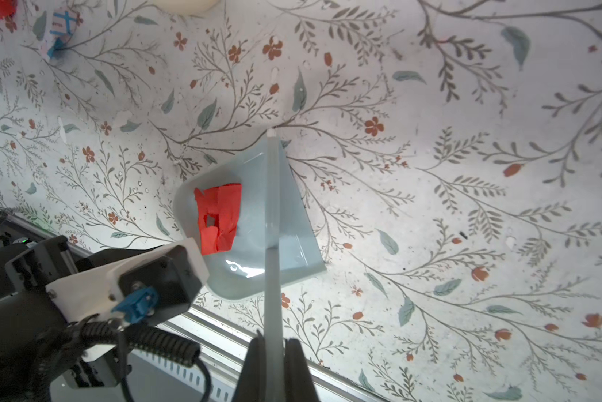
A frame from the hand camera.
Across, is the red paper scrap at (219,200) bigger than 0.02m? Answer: yes
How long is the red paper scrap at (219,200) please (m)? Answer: 0.059
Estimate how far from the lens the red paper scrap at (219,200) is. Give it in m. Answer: 0.227
